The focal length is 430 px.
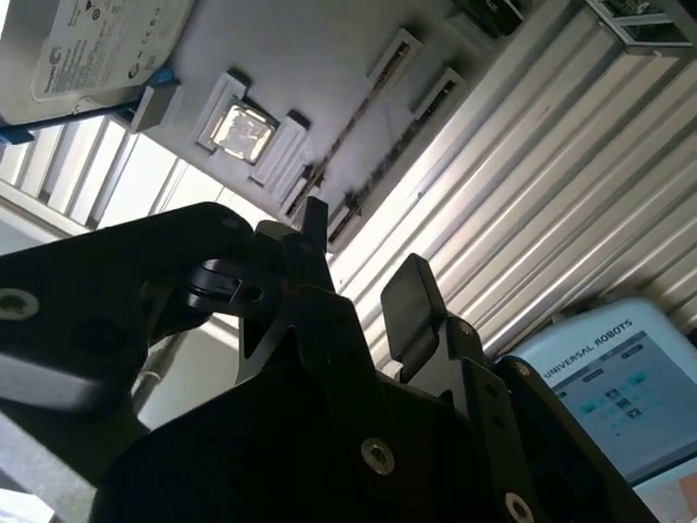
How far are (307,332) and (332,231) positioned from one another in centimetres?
23.3

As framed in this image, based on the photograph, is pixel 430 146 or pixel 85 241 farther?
pixel 430 146

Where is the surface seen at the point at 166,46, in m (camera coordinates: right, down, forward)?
(-0.111, -0.131, 0.261)

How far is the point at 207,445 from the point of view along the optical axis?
62 mm

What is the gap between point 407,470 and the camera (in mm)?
64

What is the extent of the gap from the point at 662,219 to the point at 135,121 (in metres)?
0.381

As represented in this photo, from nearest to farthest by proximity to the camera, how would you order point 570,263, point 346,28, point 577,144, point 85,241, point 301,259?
point 85,241
point 301,259
point 346,28
point 577,144
point 570,263

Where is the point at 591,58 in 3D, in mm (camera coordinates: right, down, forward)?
(158, -131, 276)

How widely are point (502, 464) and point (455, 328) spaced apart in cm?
5.0

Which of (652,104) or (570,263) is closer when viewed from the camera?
(652,104)

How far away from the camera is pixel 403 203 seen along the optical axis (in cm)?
33.0

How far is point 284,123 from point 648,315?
1.006 ft

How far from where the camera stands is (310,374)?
7.5 centimetres

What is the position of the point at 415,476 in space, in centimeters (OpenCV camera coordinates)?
(1.0, 3.3, 6.5)

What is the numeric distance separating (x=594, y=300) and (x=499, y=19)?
25.2 cm

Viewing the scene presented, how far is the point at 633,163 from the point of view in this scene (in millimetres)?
307

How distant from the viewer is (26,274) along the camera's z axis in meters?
0.069

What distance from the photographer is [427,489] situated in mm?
68

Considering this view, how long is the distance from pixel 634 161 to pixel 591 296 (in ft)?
0.376

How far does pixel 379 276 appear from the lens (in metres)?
0.361

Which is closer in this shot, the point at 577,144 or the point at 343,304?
the point at 343,304

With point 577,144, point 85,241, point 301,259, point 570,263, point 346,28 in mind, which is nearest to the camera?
point 85,241

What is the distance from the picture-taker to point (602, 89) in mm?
285
